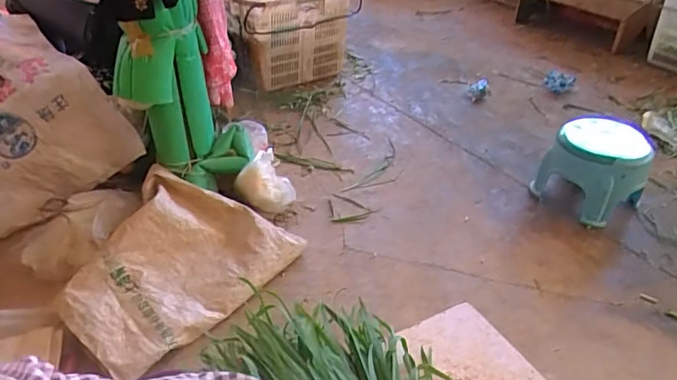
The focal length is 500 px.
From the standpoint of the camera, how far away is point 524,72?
2379 mm

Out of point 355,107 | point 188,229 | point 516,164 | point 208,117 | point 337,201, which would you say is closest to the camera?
point 188,229

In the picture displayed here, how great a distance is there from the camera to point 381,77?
8.207ft

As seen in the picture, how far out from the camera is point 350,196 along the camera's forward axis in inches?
59.31

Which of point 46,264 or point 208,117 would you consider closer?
point 46,264

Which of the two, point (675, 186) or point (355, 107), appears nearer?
point (675, 186)

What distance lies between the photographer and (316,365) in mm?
557

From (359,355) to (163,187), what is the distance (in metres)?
0.751

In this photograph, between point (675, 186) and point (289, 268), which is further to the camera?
point (675, 186)

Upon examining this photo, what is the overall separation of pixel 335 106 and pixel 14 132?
116.0 centimetres

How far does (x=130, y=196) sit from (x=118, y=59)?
1.302 feet

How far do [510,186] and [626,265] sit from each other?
417mm

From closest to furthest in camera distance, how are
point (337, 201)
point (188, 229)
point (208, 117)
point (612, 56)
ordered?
point (188, 229) < point (208, 117) < point (337, 201) < point (612, 56)

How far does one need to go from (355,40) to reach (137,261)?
2129 millimetres

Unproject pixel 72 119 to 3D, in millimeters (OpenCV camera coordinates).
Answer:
(-648, -172, 1227)

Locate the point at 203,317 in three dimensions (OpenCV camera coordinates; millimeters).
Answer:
(-277, 261, 1035)

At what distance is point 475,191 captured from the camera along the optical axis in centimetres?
156.0

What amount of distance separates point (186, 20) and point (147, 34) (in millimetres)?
106

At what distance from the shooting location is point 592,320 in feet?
3.643

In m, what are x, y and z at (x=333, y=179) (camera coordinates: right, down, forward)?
(-0.014, -0.032, 1.580)

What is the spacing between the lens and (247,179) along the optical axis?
52.49 inches

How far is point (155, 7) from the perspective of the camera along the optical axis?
103.1cm

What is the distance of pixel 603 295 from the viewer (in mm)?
1174
